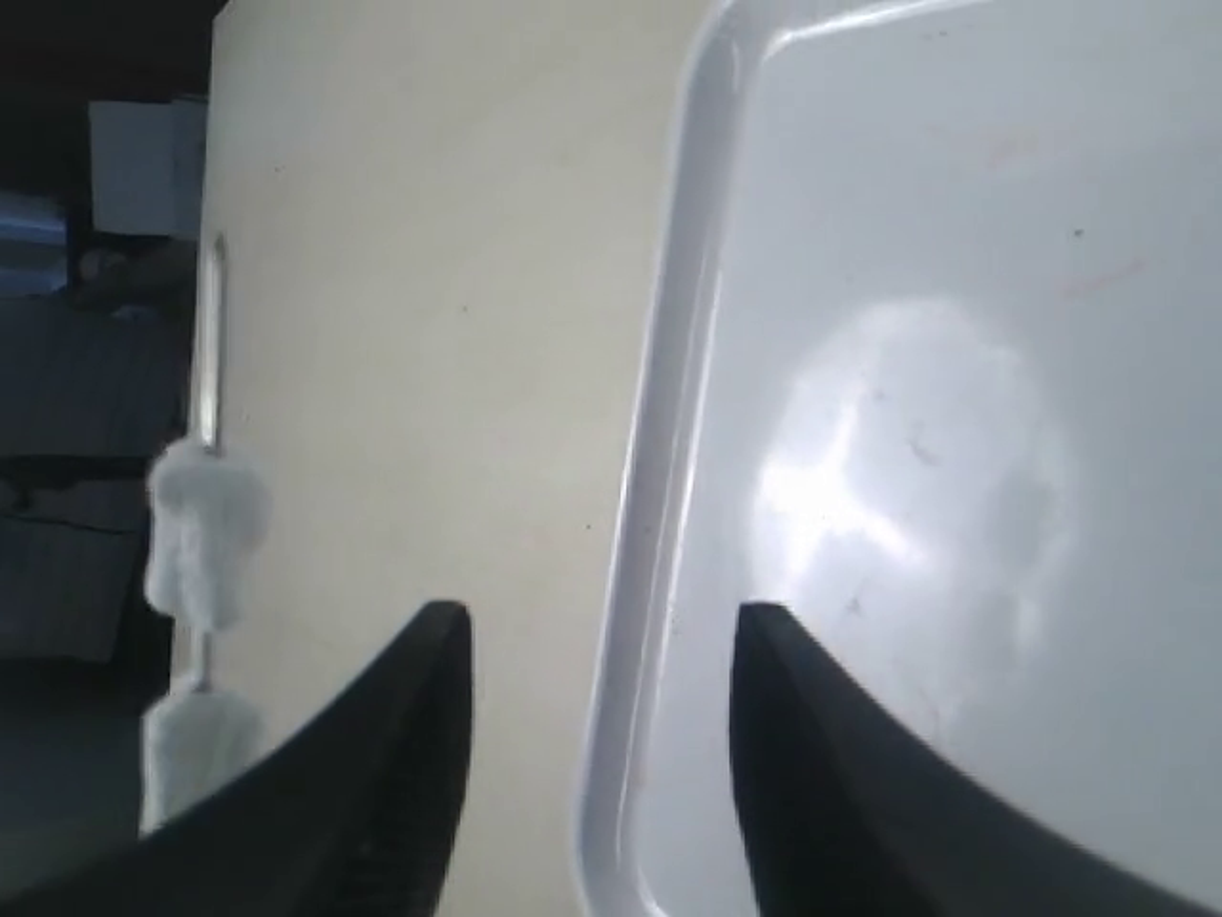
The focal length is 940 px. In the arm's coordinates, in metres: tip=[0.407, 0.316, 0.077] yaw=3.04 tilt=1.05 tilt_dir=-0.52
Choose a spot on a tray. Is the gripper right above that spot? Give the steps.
Tray: pixel (930, 405)
Spot straight below the gripper: (1020, 607)
Offset right in the picture ≈ -0.020 m
Offset up in the picture ≈ 0.036 m
Picture right, in the arm's axes = (cos(yaw), sin(yaw)) = (cos(3.04), sin(3.04)) = (-0.995, 0.101)
Picture up, in the arm's axes = (-sin(yaw), cos(yaw)) = (-0.101, -0.995)
Move = offset right × picture right + offset up × picture up = -0.020 × (-0.995, 0.101) + 0.036 × (-0.101, -0.995) = (0.016, -0.038) m
Target = tip + move = (0.407, 0.316) + (0.016, -0.038) = (0.423, 0.278) m
Length of the move = √(0.016² + (-0.038)²) = 0.041 m
Lined up (within 0.02 m)? 0.041 ≥ 0.02, so no
